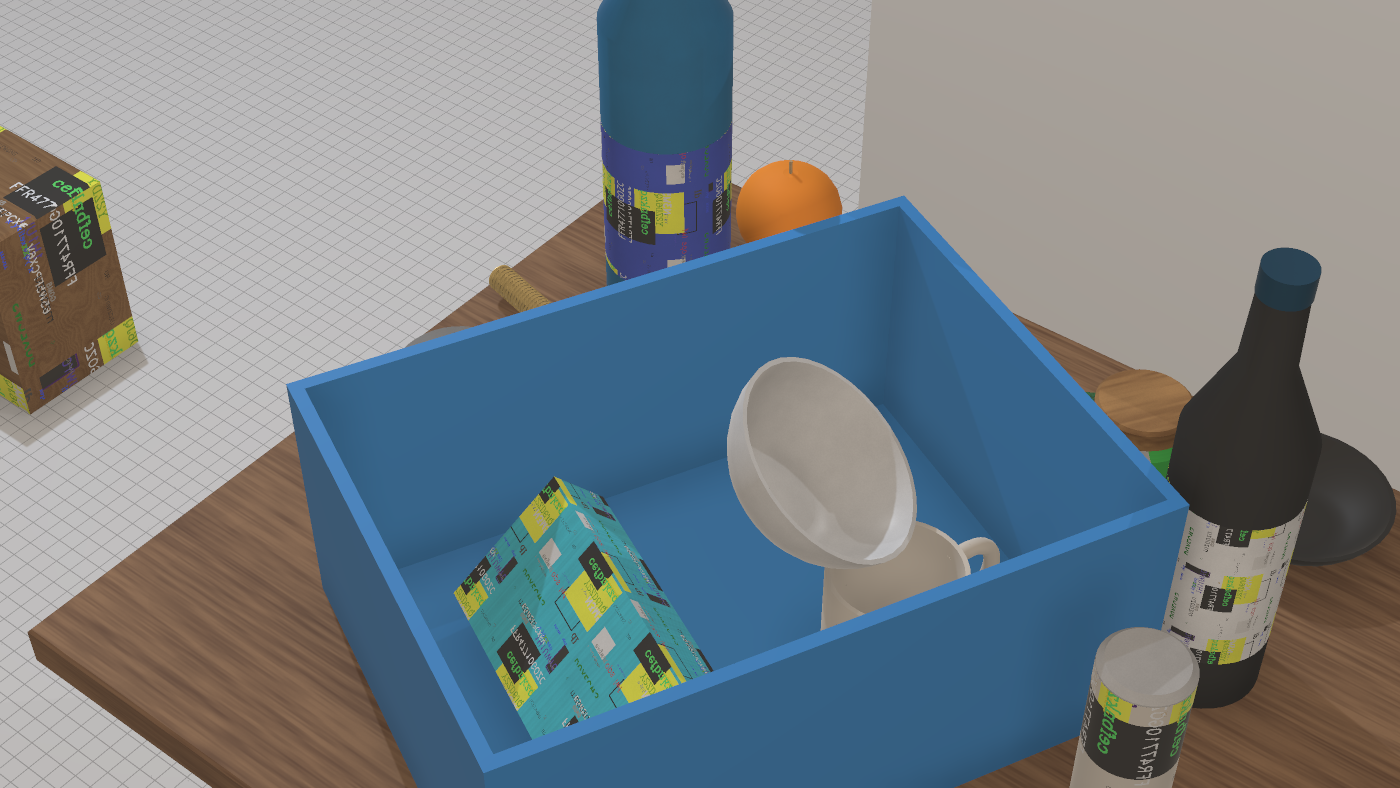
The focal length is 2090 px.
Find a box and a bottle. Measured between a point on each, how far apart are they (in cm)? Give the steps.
Box: pixel (574, 614), depth ~ 117.0 cm
Bottle: pixel (1245, 484), depth ~ 109.5 cm
Difference in the image plane ~ 36.4 cm
Depth difference = 117.0 - 109.5 = 7.5 cm
Total distance = sqrt(difference in the image plane**2 + depth difference**2) = sqrt(36.4**2 + 7.5**2) = 37.2 cm
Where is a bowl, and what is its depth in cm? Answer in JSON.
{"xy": [820, 467], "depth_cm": 122.5}
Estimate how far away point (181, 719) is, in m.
1.212
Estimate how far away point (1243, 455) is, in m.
1.090
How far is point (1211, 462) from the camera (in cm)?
109.9
